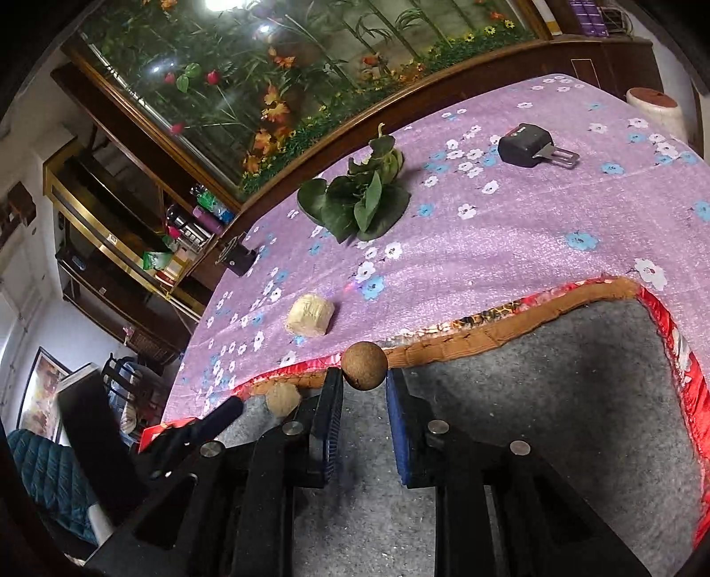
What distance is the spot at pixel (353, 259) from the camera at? Approximately 28.8cm.
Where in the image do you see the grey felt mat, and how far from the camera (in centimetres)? (555, 400), 10.2cm
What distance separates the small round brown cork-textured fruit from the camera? Somewhere near 12.1cm.
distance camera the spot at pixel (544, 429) 9.9cm, roughly.
